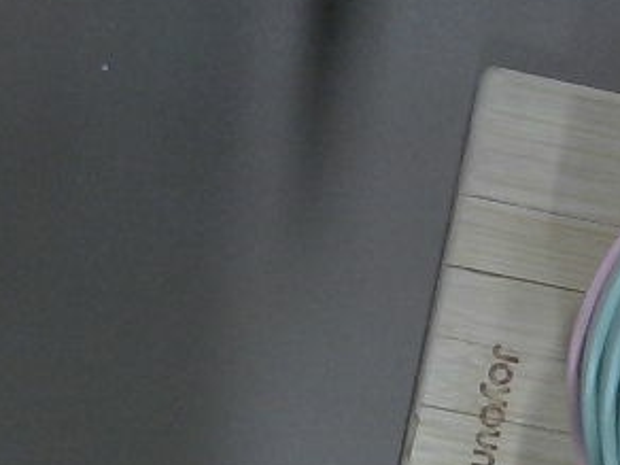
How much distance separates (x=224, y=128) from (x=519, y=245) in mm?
101

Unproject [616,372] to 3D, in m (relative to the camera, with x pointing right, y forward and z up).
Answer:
(0.066, 0.205, -0.030)

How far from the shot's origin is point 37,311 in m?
0.33

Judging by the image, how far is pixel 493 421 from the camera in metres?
0.30

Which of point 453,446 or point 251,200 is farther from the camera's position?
point 251,200

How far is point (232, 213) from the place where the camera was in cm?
32.3

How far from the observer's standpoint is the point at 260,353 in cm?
32.1

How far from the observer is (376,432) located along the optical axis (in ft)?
1.04

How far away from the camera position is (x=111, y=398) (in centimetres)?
32.3

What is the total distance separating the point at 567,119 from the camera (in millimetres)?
303

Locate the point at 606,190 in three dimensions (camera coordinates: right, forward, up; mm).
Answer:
(92, 301, 14)

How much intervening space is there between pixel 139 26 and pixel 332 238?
90mm

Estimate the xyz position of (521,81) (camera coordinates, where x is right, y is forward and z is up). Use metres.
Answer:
(0.066, 0.305, 0.047)

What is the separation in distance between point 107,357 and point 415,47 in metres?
0.14

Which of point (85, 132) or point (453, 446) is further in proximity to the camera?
point (85, 132)

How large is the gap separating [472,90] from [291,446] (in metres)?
0.13

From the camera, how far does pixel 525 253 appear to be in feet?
0.99

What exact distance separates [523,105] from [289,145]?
2.98 inches

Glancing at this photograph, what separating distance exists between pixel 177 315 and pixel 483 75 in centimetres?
12.6

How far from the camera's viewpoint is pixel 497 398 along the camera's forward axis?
301 millimetres
